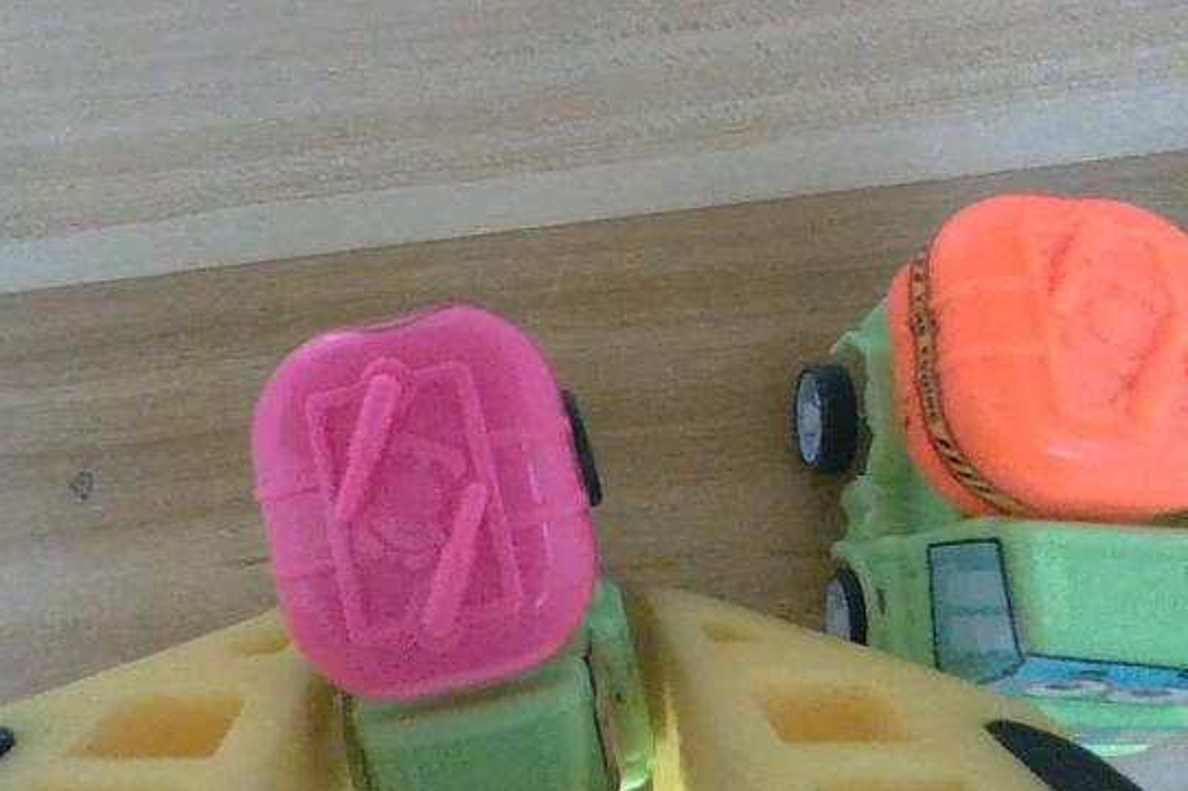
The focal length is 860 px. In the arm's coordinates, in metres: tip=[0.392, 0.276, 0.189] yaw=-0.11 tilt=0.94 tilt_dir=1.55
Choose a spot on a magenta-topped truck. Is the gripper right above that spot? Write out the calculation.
Magenta-topped truck: pixel (426, 531)
Where the gripper would land: (499, 636)
Gap right in the image ≈ -0.001 m
Gap up in the image ≈ 0.004 m
Image right, in the arm's axes = (cos(yaw), sin(yaw)) = (cos(-0.11), sin(-0.11)) = (0.994, -0.110)
Image up, in the arm's axes = (-sin(yaw), cos(yaw)) = (0.110, 0.994)
Move = gap right * image right + gap up * image up = -0.001 * (0.994, -0.110) + 0.004 * (0.110, 0.994) = (-0.001, 0.004) m
New position = tip + move = (0.392, 0.276) + (-0.001, 0.004) = (0.391, 0.280) m
Length of the move = sqrt((-0.001)^2 + 0.004^2) = 0.004 m
Lined up (within 0.02 m)? 0.004 < 0.02, so yes
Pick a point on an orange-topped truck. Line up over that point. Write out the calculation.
Orange-topped truck: pixel (1035, 443)
Where the gripper would land: (499, 636)
Gap right in the image ≈ 0.048 m
Gap up in the image ≈ 0.009 m
Image right, in the arm's axes = (cos(yaw), sin(yaw)) = (cos(-0.11), sin(-0.11)) = (0.994, -0.110)
Image up, in the arm's axes = (-sin(yaw), cos(yaw)) = (0.110, 0.994)
Move = gap right * image right + gap up * image up = 0.048 * (0.994, -0.110) + 0.009 * (0.110, 0.994) = (0.049, 0.004) m
New position = tip + move = (0.392, 0.276) + (0.049, 0.004) = (0.441, 0.280) m
Length of the move = sqrt(0.049^2 + 0.004^2) = 0.049 m
Lined up before moving (within 0.02 m)? 0.049 >= 0.02, so no
